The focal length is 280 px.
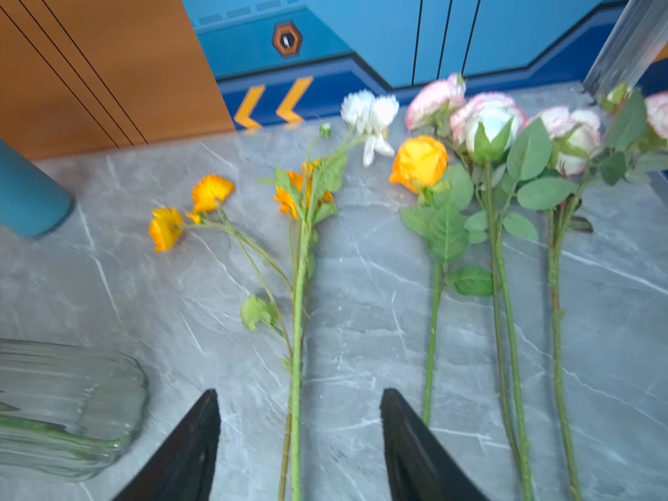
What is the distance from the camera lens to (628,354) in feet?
0.873

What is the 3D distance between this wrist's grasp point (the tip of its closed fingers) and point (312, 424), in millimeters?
188

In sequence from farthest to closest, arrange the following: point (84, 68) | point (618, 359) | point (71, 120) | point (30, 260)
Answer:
1. point (71, 120)
2. point (84, 68)
3. point (30, 260)
4. point (618, 359)

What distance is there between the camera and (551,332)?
0.280m

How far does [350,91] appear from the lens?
1.552 feet

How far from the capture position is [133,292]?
343 mm

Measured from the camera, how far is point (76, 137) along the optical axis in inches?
20.66

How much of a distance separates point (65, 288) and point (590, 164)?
2.170ft

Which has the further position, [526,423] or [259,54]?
[259,54]

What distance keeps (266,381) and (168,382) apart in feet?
0.361

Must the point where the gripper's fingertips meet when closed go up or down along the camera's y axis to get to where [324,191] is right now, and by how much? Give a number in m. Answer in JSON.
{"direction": "up", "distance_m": 0.115}

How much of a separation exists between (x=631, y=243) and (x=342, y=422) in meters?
0.323

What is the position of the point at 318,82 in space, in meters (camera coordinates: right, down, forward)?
(-0.028, -0.261, 0.460)

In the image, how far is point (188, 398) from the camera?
275 millimetres

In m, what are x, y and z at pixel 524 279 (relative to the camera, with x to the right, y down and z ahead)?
(0.185, 0.026, 0.305)

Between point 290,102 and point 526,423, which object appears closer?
point 526,423

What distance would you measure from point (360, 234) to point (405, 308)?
98 millimetres

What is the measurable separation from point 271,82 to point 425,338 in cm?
42.8

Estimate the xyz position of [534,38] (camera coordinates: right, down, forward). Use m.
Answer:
(0.278, -0.281, 0.426)

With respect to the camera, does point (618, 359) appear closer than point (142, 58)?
Yes

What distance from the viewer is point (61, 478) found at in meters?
0.227

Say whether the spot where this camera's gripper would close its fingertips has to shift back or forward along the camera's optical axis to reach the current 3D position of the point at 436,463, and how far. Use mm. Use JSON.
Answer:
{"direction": "back", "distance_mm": 27}

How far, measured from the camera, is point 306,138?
45.8 cm

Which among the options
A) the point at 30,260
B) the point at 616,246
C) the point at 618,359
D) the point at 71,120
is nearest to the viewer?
the point at 618,359

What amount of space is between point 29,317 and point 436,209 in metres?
0.550

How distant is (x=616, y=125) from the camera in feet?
1.038

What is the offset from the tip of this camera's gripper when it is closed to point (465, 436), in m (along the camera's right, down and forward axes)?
(0.117, 0.092, 0.150)
